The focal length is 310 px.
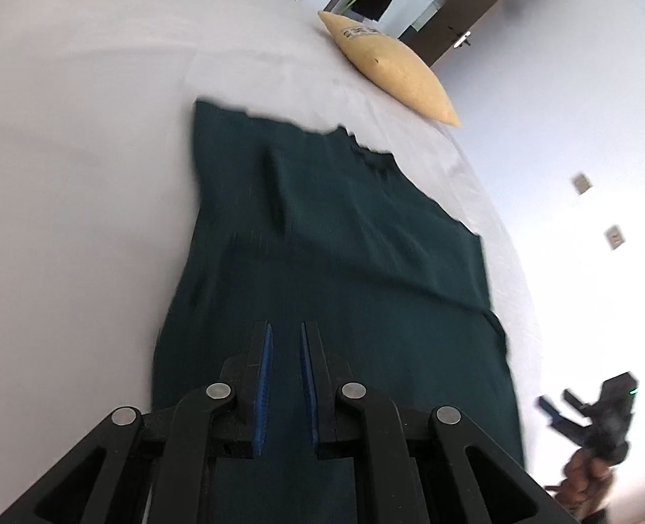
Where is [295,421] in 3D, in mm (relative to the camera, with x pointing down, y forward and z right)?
(109, 192, -16)

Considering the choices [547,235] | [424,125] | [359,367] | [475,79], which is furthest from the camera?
[475,79]

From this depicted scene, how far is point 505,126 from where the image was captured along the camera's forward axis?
65.74 inches

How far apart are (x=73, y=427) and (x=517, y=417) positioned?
0.55 meters

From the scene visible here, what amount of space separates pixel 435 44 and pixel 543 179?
59.19 inches

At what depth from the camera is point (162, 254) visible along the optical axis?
179 millimetres

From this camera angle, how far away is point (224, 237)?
0.22m

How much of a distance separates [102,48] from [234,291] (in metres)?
0.32

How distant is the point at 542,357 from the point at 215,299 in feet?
2.37

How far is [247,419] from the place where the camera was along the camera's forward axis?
0.07 metres

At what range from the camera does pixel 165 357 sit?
0.16m

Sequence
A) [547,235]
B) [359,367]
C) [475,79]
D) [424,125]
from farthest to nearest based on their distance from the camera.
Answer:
1. [475,79]
2. [547,235]
3. [424,125]
4. [359,367]

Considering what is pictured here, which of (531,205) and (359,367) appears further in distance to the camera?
(531,205)

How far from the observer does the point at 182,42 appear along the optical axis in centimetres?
31.6

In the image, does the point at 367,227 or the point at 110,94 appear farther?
the point at 367,227

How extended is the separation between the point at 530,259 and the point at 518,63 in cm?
141.0

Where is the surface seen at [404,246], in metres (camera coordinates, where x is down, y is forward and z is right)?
(-0.017, 0.350, 0.095)

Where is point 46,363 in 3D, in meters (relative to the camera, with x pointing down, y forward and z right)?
(0.055, 0.105, -0.138)

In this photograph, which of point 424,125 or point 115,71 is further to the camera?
point 424,125

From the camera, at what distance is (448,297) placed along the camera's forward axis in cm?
36.3

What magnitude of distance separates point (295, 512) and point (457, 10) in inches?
122.58

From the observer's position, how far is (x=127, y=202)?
0.18m

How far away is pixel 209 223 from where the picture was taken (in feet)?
0.72
